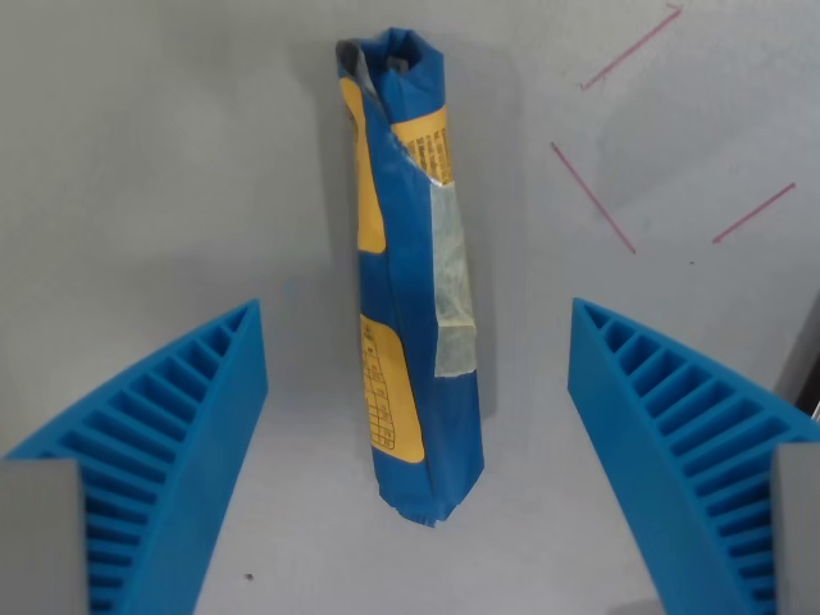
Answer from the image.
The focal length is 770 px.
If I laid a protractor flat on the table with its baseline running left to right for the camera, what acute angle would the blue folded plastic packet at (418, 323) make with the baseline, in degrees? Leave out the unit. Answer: 85
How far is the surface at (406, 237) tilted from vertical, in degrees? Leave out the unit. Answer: 72
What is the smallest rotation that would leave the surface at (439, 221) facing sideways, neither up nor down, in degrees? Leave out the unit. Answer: 61
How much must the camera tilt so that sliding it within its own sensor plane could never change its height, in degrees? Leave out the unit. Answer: 23
